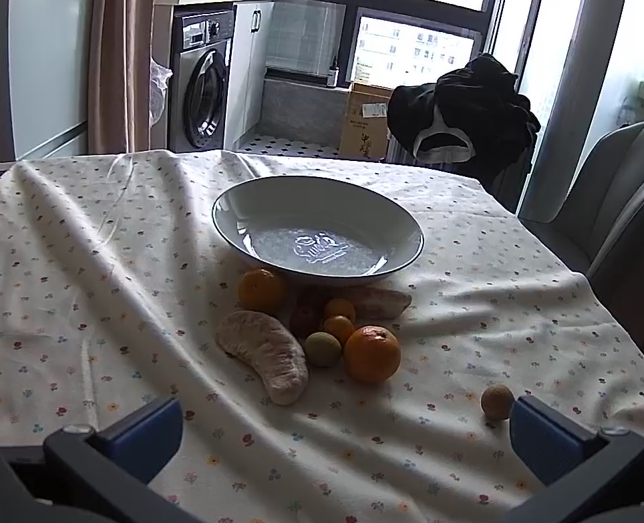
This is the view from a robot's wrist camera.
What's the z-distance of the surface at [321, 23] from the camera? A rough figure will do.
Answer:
Roughly 2.8 m.
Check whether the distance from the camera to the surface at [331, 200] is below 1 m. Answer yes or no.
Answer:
yes
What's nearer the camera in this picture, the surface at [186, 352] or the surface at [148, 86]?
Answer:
The surface at [186, 352] is nearer the lens.
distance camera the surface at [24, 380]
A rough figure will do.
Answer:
About 0.3 m from the camera.
